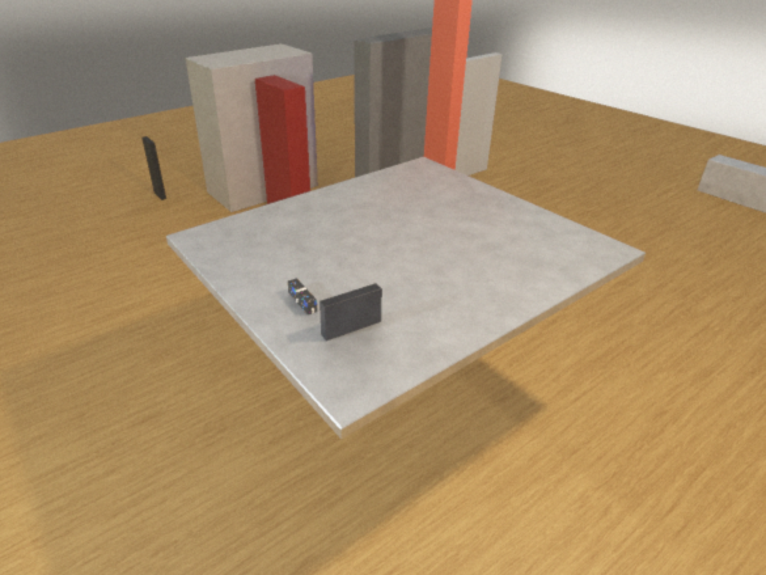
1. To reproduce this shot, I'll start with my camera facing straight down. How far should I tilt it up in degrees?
55
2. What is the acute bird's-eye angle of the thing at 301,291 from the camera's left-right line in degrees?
57
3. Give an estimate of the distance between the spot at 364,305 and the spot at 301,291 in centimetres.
16.9
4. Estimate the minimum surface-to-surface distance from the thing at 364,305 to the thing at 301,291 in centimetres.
7.5
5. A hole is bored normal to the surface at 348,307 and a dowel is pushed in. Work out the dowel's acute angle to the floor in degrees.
1
